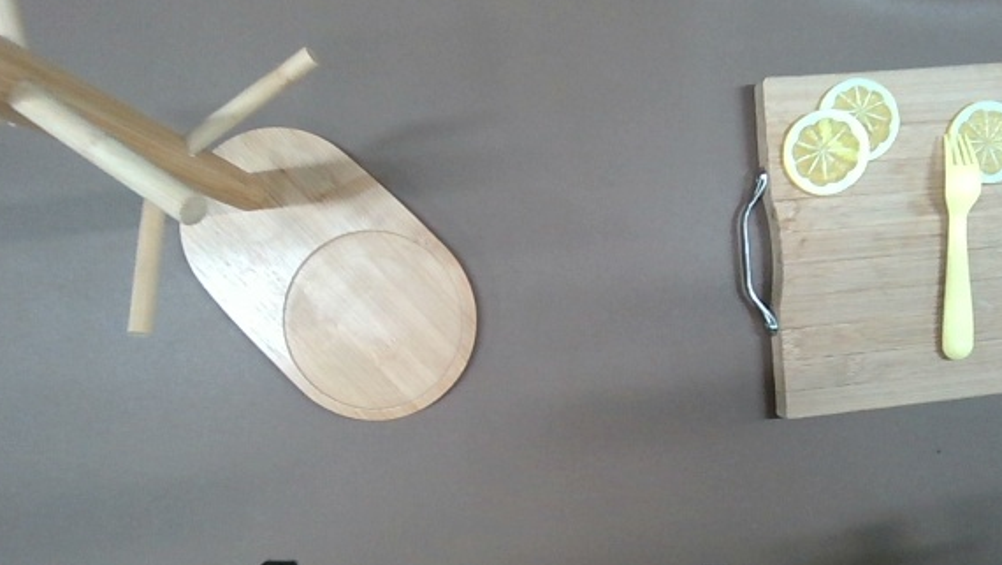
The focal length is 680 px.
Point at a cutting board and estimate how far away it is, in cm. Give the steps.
Position in the image: (860, 250)
Edge pixels: (926, 69), (949, 398)
Size in the image = √((949 - 926)² + (398 - 69)²) = 330 px
Actual size ≈ 23.5 cm
Depth = focal length × actual size / size in the image = 680 × 23.5 / 330 = 48.4 cm
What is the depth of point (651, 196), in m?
0.48
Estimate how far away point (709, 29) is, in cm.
47.4
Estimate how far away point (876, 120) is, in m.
0.47
